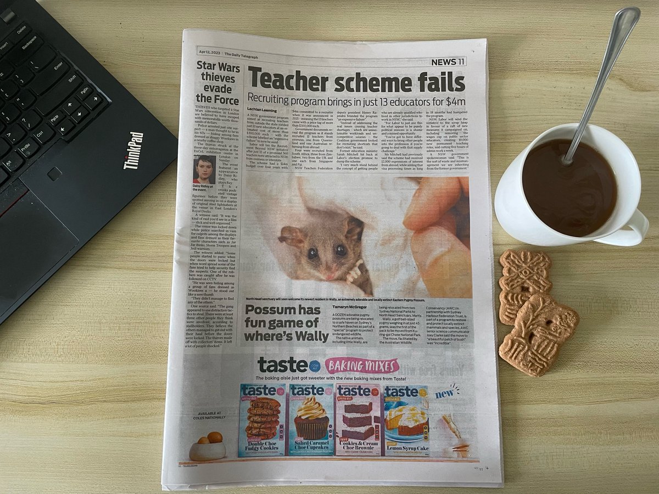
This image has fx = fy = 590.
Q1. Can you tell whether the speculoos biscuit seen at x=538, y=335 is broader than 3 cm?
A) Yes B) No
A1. A

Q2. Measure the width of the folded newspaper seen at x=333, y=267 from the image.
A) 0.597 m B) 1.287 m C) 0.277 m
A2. C

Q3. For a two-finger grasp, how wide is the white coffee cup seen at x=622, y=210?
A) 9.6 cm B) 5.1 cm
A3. A

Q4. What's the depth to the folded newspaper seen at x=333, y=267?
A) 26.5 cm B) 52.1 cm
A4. B

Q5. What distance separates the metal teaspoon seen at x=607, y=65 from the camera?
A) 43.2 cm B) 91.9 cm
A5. A

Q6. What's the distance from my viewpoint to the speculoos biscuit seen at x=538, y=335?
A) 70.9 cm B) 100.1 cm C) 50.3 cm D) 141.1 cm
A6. C

